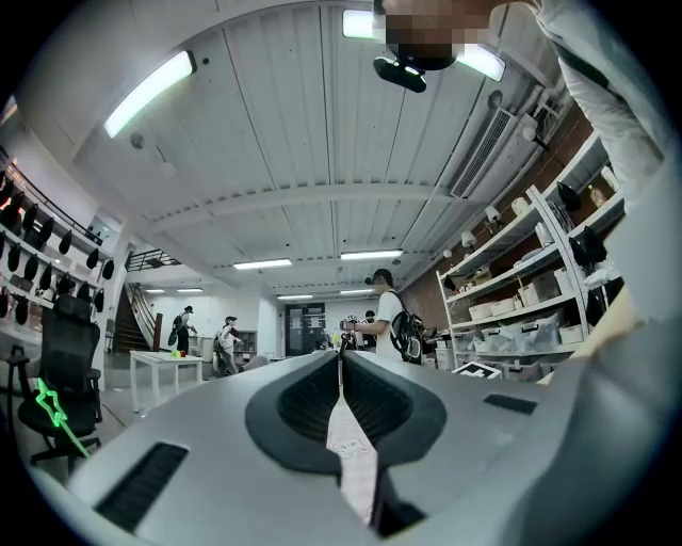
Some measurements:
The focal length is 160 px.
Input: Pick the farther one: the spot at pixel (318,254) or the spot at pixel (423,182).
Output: the spot at pixel (318,254)
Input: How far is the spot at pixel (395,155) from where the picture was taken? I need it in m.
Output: around 1.65 meters
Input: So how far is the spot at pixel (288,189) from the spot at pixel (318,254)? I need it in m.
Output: around 1.97 meters
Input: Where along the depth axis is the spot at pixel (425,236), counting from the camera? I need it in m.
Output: around 3.39 meters
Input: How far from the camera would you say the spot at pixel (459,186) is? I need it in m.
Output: around 1.73 meters
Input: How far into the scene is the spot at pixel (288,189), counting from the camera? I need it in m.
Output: around 1.99 meters
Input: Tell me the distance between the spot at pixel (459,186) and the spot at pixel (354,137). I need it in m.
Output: around 1.52 meters
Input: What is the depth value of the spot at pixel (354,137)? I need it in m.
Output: around 1.44 meters
